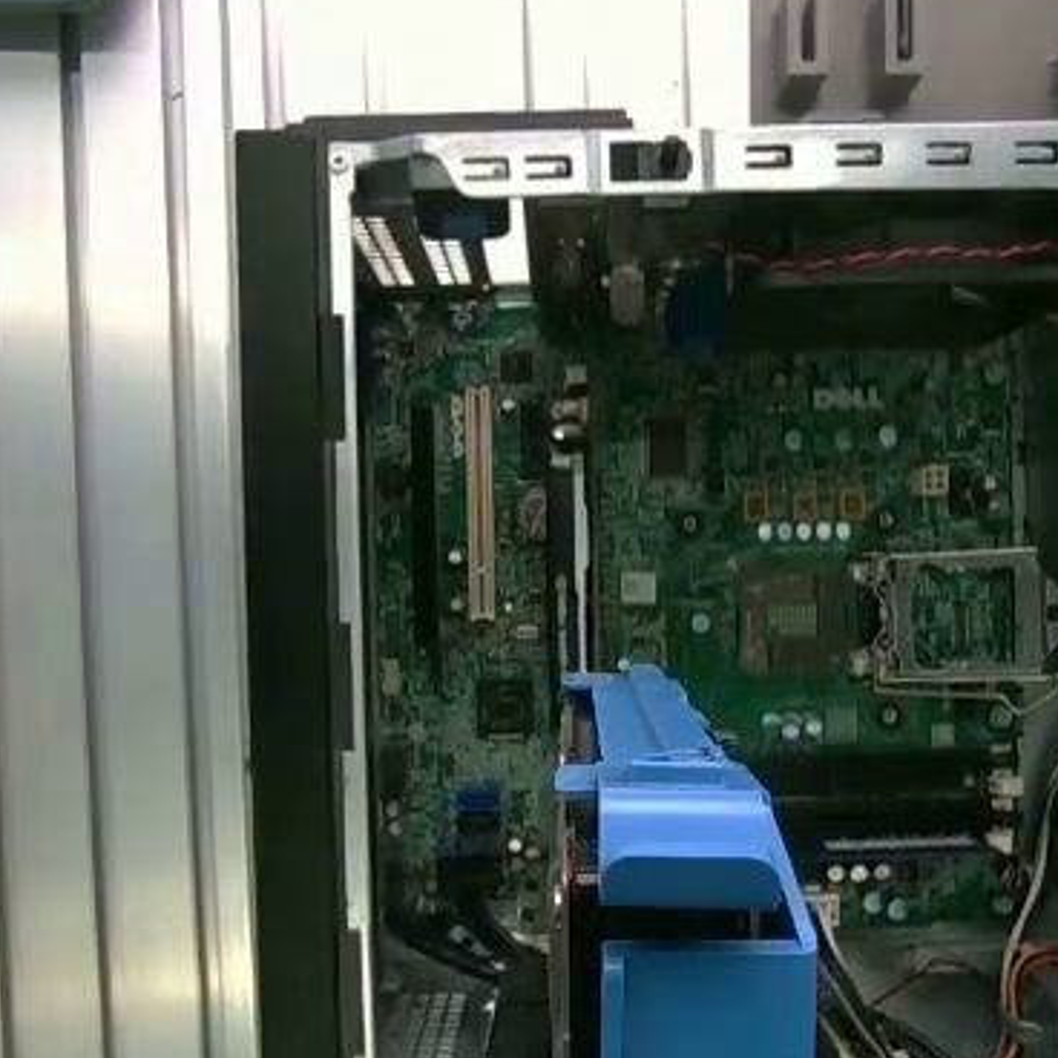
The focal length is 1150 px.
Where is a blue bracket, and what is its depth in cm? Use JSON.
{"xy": [705, 1013], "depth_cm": 11.1}
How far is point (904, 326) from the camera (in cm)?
34.7
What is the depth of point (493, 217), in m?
0.30
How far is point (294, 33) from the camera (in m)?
0.45
